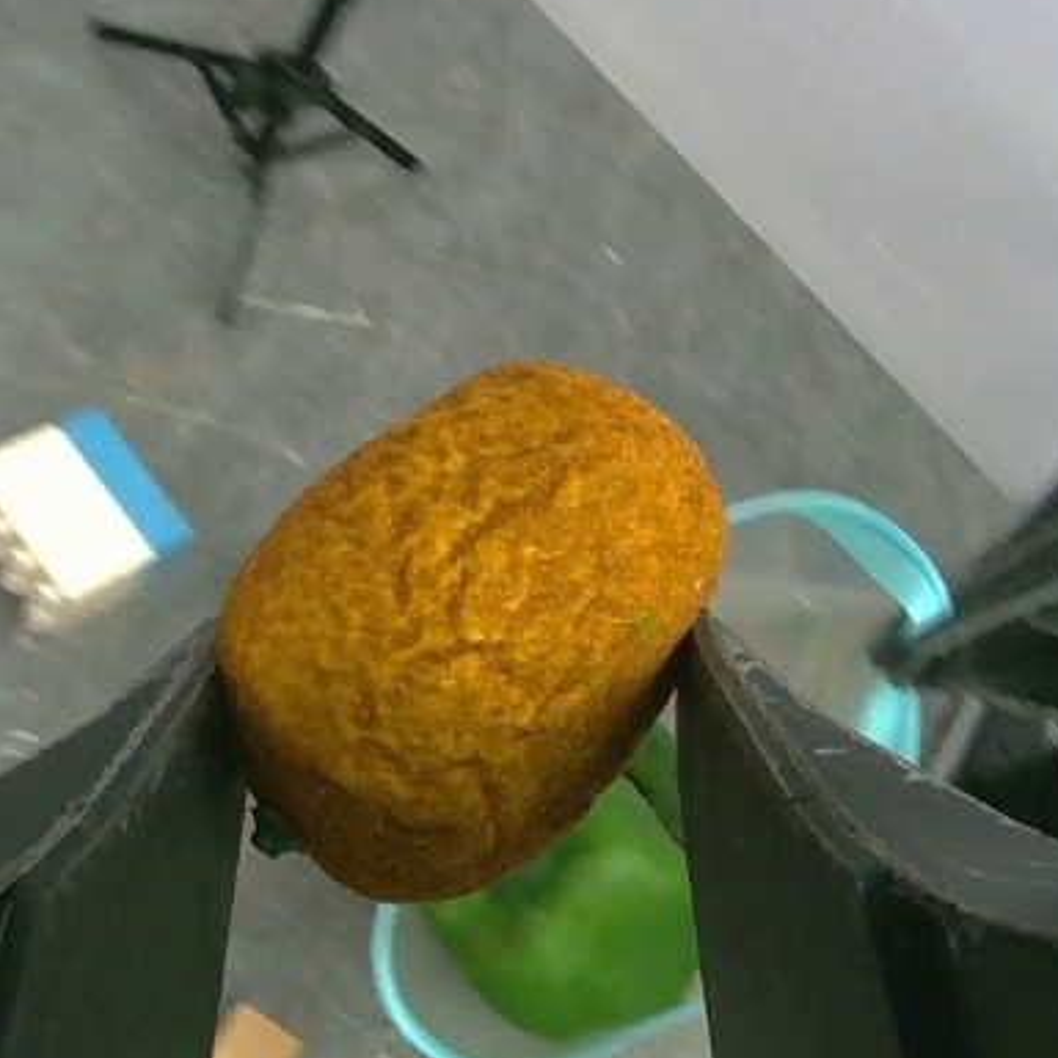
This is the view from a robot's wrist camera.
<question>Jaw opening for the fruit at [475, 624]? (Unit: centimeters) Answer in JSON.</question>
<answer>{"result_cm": 6.2}</answer>
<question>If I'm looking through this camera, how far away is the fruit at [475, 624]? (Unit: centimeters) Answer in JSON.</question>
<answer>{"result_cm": 11.7}</answer>
